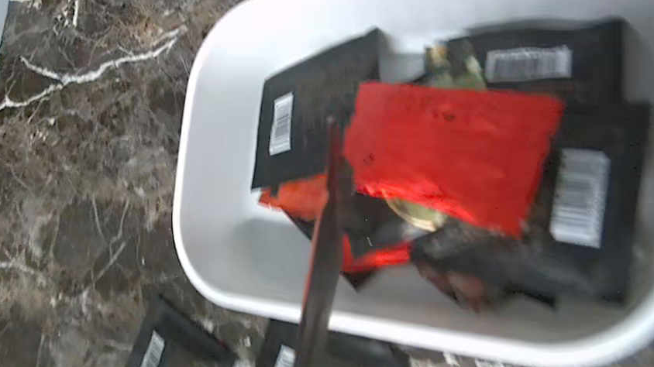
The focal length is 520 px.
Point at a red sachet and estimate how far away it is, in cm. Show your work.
Location: (449, 150)
Edge pixels: (353, 114), (541, 169)
Span in pixels = sqrt((541 - 353)^2 + (169 - 114)^2) = 196 px
Physical span: about 9.6 cm
Depth = focal length * physical span / span in pixels = 520 * 9.6 / 196 = 25.5 cm
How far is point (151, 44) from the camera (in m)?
0.44
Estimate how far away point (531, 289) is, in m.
0.22
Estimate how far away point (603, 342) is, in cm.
18.6
